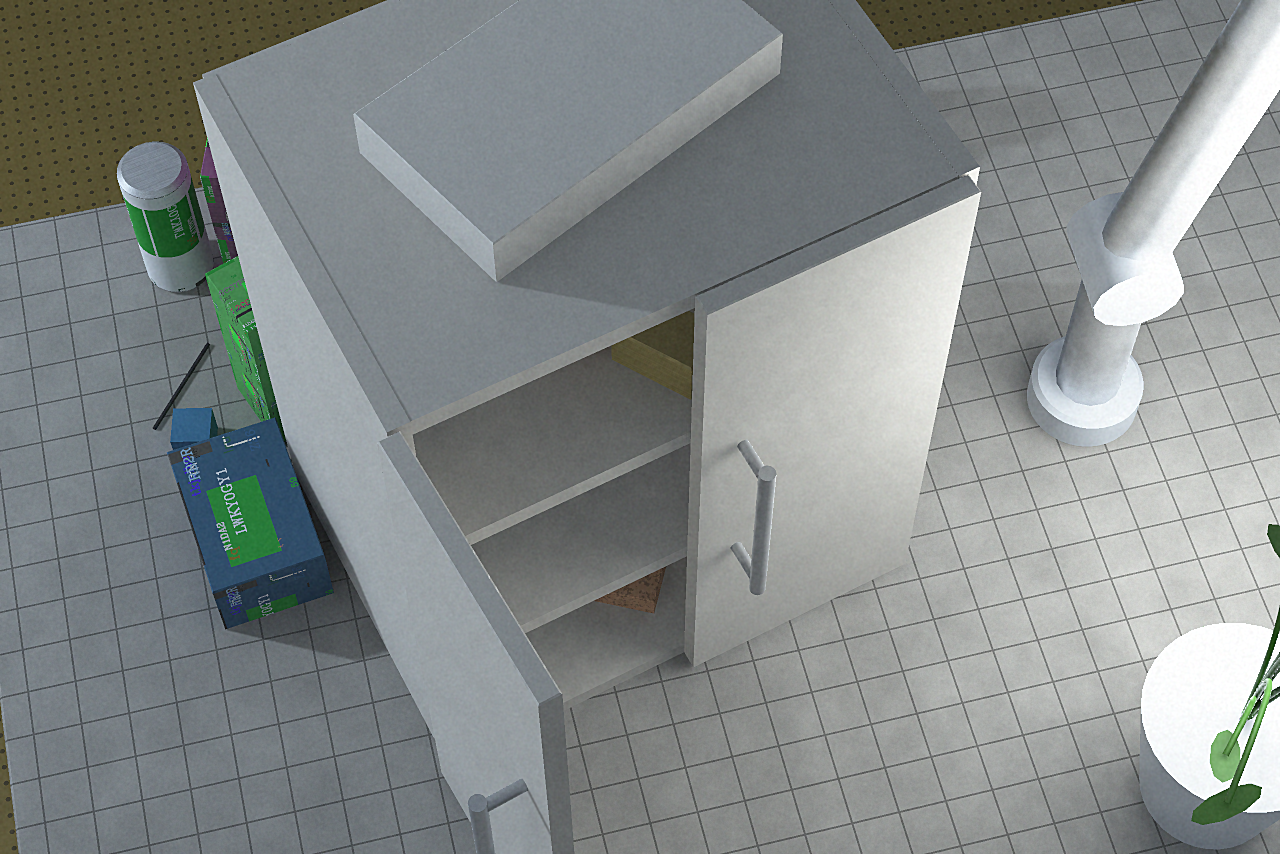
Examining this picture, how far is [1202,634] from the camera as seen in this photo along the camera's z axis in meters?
1.60

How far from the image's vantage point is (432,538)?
126.1cm

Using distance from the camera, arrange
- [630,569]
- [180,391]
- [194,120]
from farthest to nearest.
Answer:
[194,120]
[180,391]
[630,569]

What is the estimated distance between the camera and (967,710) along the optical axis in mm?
1710

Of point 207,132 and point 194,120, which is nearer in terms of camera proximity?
point 207,132

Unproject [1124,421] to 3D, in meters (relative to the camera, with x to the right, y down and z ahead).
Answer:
(0.365, -0.004, 1.799)

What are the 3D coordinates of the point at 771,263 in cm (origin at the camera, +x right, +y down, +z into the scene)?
(7.4, -9.2, 133.9)

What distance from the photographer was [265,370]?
1.73 meters

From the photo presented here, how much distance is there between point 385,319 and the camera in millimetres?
1320

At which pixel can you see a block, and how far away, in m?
(192,426), 1.797 m

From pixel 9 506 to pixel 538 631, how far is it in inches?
16.37

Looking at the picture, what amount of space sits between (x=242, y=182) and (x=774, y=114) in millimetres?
312

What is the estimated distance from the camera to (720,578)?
1621 millimetres

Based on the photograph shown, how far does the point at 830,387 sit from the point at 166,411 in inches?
23.76

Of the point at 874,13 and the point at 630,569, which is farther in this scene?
the point at 874,13

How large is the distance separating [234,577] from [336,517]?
89 millimetres

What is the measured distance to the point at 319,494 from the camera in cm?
171.5

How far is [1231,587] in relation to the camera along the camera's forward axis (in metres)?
1.76
